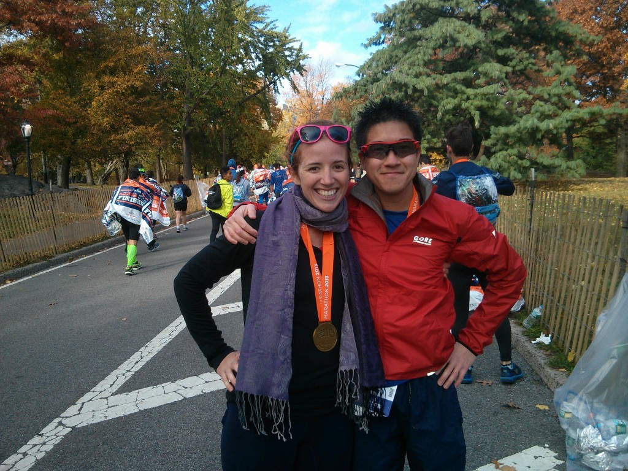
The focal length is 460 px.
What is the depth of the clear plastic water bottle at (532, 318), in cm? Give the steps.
Endpoints: (542, 305), (524, 327)
True span ≈ 30.7 cm
Apparent span = √((542 − 524)² + (327 − 305)²) = 28 px
Depth = focal length × true span / apparent span = 460 × 30.7 / 28 = 504.4 cm
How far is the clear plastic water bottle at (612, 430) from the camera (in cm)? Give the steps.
Endpoints: (596, 426), (627, 421)
True span ≈ 17.5 cm
Apparent span = √((627 − 596)² + (426 − 421)²) = 31 px
Depth = focal length × true span / apparent span = 460 × 17.5 / 31 = 259.7 cm
